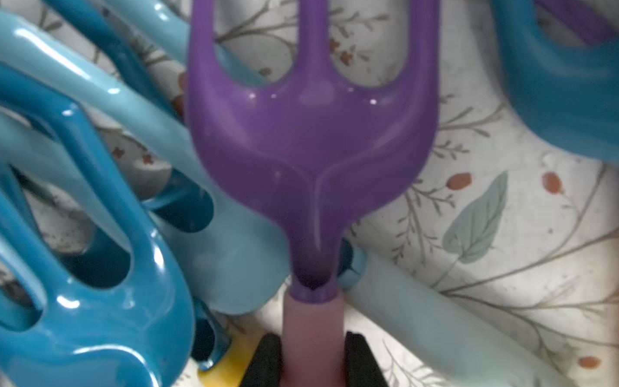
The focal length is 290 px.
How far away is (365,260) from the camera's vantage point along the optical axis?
0.088 metres

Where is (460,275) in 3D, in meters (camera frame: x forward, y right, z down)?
(0.110, 0.057, 0.028)

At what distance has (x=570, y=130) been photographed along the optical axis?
3.10 inches

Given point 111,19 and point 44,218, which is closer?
point 111,19

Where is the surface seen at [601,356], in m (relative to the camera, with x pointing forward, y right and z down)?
(0.113, 0.114, 0.059)

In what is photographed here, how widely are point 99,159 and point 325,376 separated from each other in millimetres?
79

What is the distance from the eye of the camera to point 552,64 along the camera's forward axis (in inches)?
2.97

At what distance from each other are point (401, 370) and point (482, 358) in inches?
1.59

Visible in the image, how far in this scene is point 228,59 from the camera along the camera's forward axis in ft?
0.287

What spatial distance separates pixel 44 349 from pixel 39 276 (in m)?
0.022

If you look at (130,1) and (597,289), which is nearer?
(130,1)

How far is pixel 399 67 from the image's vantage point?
9.3 centimetres

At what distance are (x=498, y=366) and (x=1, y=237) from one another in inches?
5.87

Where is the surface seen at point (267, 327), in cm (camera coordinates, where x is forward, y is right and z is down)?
(12.1, -1.7, 5.0)

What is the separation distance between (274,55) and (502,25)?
0.068 metres

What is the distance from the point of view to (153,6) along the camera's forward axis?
81 millimetres

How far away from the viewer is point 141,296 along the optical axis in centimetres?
8.6

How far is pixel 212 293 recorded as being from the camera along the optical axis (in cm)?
8.9

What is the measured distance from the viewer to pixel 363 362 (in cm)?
7.9

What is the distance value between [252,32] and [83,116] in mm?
53
